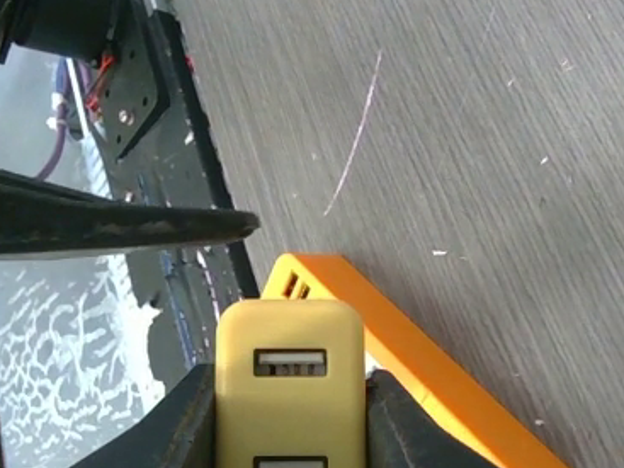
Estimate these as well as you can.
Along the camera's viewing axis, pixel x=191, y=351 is 0.435 meters out.
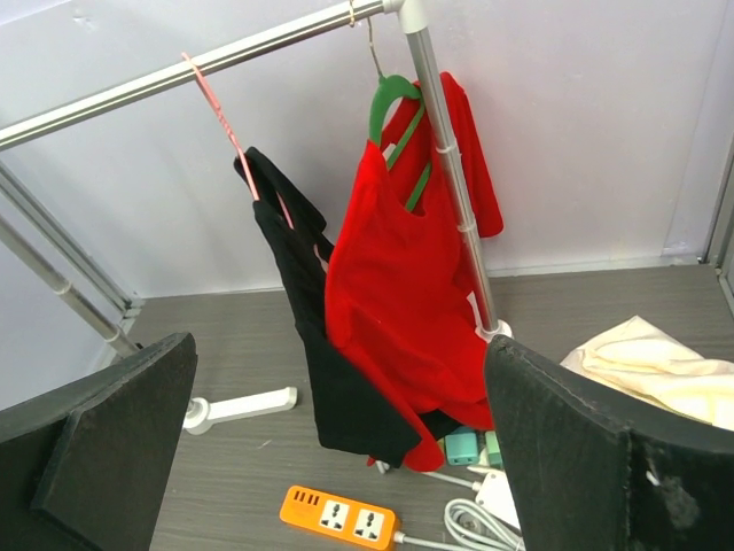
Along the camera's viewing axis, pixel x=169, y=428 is 0.124 meters out.
